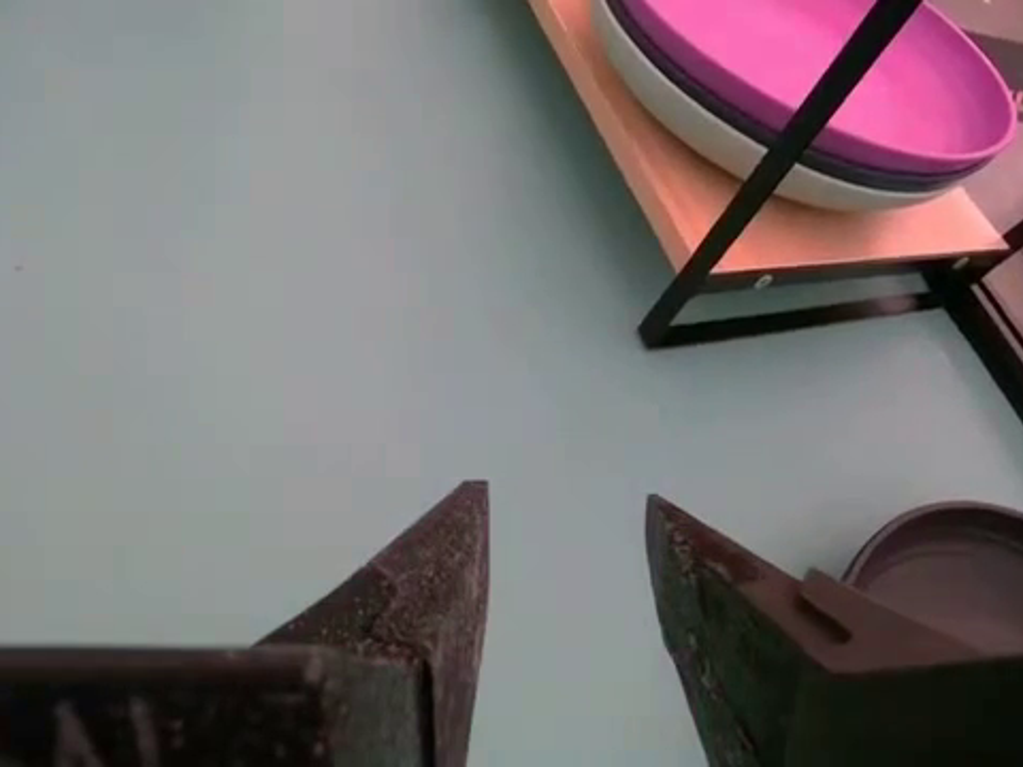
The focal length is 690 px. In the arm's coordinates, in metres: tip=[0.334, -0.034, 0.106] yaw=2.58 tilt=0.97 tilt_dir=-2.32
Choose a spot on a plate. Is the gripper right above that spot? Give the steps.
Plate: pixel (926, 118)
Where the gripper would land: (426, 658)
Gap right in the picture ≈ 0.202 m
Gap up in the picture ≈ 0.229 m
Picture right, in the arm's axes = (cos(yaw), sin(yaw)) = (cos(2.58), sin(2.58)) = (-0.846, 0.533)
Picture up, in the arm's axes = (-sin(yaw), cos(yaw)) = (-0.533, -0.846)
Move = gap right · picture right + gap up · picture up = 0.202 · (-0.846, 0.533) + 0.229 · (-0.533, -0.846) = (-0.293, -0.086) m
Goal = tip + move = (0.334, -0.034) + (-0.293, -0.086) = (0.041, -0.120) m
Distance to move = √((-0.293)² + (-0.086)²) = 0.305 m
Lined up (within 0.02 m)? 0.305 ≥ 0.02, so no
